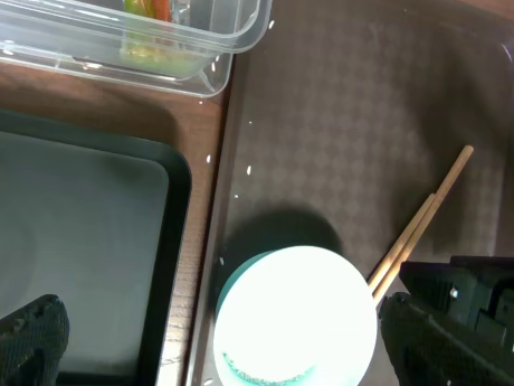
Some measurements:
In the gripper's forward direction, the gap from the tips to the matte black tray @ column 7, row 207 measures 0.139 metres.
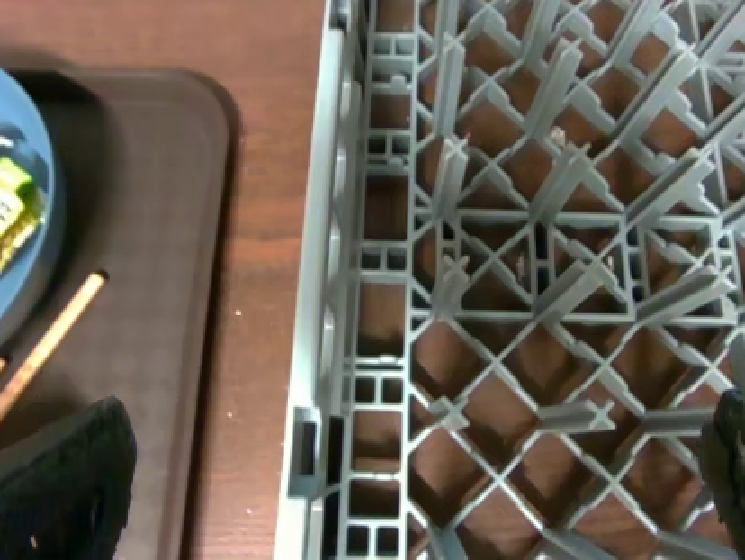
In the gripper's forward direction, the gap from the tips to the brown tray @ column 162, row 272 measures 0.206 metres.
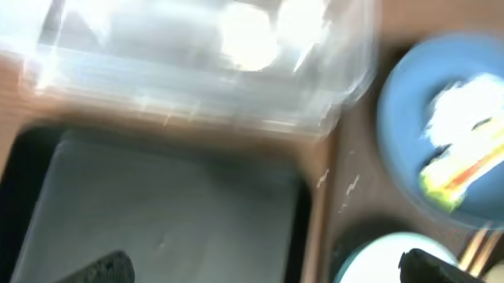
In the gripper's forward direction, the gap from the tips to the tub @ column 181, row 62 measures 0.262 metres.
